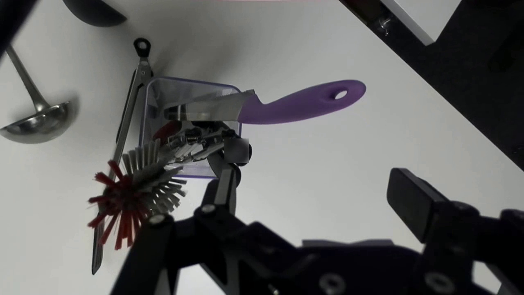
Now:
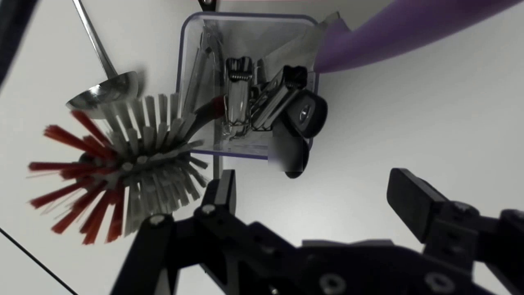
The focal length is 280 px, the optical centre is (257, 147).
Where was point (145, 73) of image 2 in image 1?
[78, 99]
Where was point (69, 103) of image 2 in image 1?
[5, 129]
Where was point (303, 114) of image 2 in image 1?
[237, 151]
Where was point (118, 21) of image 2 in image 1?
[47, 51]
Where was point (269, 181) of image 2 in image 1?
[194, 193]
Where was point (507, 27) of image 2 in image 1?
hidden
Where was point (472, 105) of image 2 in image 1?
[329, 135]
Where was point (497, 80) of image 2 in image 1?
[342, 119]
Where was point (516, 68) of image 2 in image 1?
[351, 112]
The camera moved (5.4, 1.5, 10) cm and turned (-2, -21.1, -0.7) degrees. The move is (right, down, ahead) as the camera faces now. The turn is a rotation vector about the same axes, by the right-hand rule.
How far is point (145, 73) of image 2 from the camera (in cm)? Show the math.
Match in image 1: (78, 99)
Lens distortion: small
Corrected for the turn = (78, 99) rotated by (2, 21.1, 0.7) degrees = (200, 95)
Disparity in x = 200 − 145 = 55 px
Pixels from centre = 200 − 257 = -57 px
Depth = (focal length × move right − pixels from centre × move ahead) ÷ disparity = (280 × 5.4 − (-57) × 10) ÷ 55 = (1512 − (-570)) ÷ 55 = 2082 ÷ 55 = 37.9 cm
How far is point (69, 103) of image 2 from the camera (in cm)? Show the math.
Match in image 1: (5, 129)
Lens distortion: small
Corrected for the turn = (5, 129) rotated by (2, 21.1, 0.7) degrees = (150, 122)
Disparity in x = 150 − 69 = 81 px
Pixels from centre = 150 − 257 = -107 px
Depth = (focal length × move right − pixels from centre × move ahead) ÷ disparity = (280 × 5.4 − (-107) × 10) ÷ 81 = (1512 − (-1070)) ÷ 81 = 2582 ÷ 81 = 31.9 cm
